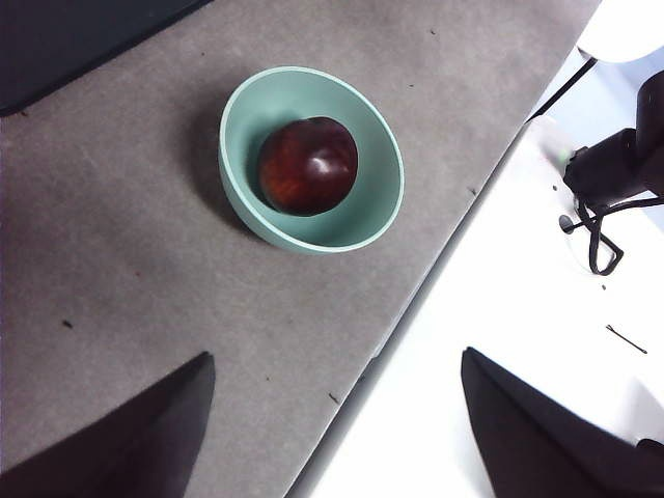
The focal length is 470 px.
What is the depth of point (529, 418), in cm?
8.6
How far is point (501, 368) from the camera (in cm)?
10.9
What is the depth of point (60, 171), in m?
0.266
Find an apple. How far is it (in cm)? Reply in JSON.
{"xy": [307, 158], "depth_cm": 27.5}
